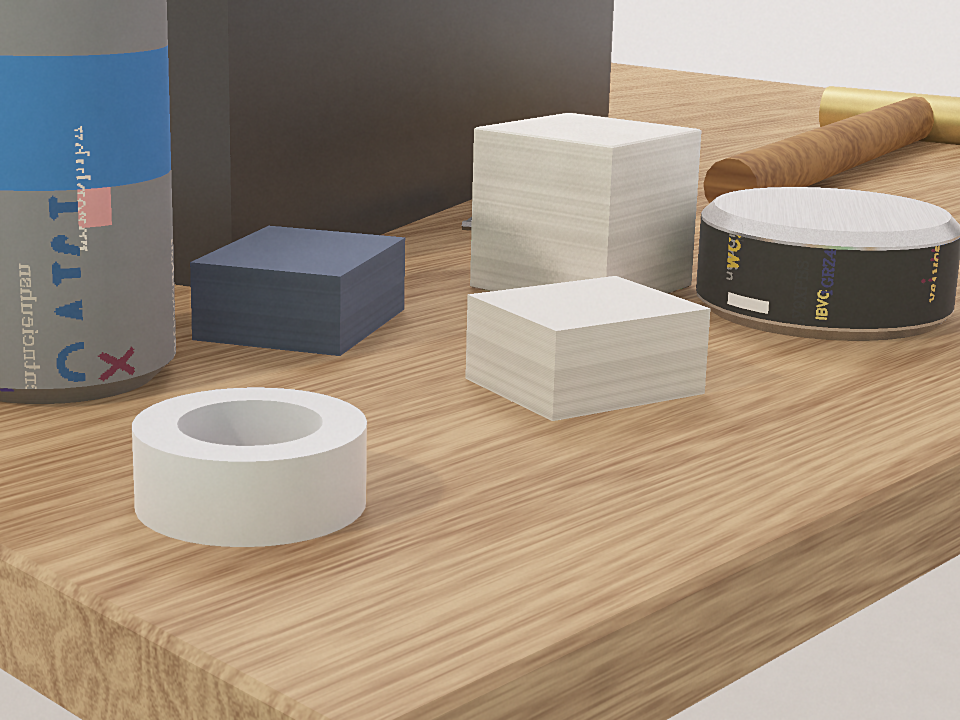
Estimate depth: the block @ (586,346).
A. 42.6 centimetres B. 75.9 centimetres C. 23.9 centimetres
A
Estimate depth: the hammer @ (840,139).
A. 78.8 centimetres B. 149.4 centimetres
A
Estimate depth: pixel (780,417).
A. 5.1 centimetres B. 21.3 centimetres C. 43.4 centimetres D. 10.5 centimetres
C
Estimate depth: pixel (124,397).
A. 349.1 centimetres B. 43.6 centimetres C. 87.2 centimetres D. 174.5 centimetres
B
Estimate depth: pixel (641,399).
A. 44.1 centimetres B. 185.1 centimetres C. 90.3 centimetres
A
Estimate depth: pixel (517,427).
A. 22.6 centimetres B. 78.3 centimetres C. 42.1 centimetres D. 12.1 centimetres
C
